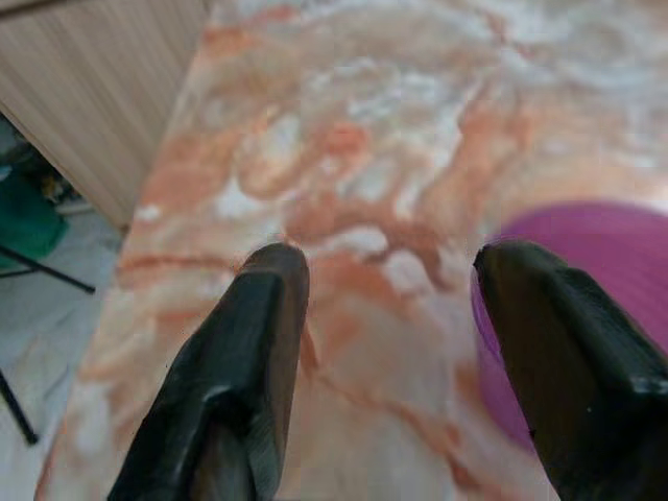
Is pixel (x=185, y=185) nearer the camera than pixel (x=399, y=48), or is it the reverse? pixel (x=185, y=185)
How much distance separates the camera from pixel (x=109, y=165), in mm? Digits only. 1165
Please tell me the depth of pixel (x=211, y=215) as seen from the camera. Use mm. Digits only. 304
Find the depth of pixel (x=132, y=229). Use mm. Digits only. 311
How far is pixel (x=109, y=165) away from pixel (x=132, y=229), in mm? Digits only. 1007
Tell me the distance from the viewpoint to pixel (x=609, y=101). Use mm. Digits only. 296
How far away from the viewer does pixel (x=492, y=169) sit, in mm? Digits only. 277
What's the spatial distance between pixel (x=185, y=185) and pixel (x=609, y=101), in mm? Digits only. 319
